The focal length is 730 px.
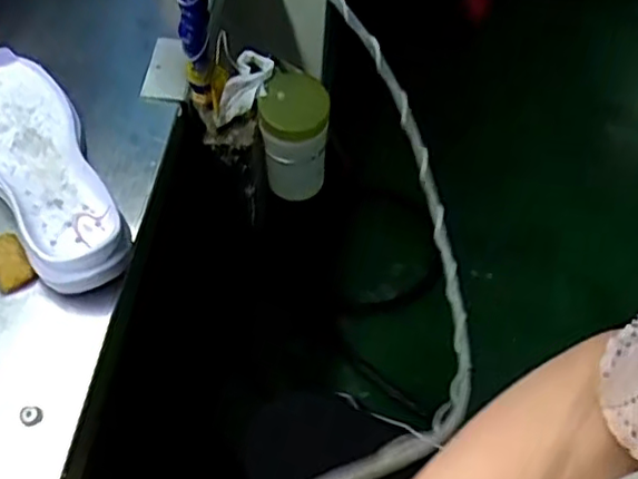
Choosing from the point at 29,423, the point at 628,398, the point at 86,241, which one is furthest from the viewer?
the point at 86,241

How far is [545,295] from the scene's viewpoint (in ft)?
5.589

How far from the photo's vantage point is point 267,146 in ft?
2.583

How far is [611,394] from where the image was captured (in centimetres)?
35.1

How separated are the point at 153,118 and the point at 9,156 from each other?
0.452ft

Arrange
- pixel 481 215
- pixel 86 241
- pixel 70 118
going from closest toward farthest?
pixel 86 241, pixel 70 118, pixel 481 215

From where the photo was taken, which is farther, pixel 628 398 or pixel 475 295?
pixel 475 295

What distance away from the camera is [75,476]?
541mm

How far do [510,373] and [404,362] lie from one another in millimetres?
575

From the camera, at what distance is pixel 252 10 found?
101.7cm

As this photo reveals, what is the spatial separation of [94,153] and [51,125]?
0.046 m

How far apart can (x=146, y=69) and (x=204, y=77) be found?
79 millimetres

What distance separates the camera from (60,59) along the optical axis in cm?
72.6

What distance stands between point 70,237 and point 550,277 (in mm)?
1281

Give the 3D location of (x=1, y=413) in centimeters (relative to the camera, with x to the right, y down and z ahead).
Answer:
(-23.8, 13.1, 54.0)

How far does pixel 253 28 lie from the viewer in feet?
3.489

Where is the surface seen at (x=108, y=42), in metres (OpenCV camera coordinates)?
(-0.217, -0.202, 0.746)

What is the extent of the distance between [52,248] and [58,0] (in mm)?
298

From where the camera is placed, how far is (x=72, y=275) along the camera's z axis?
1.841 feet

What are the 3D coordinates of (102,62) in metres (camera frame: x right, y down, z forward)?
(-0.217, -0.178, 0.729)

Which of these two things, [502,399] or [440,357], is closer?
[502,399]

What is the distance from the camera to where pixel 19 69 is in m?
0.686

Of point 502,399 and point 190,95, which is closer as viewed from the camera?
point 502,399
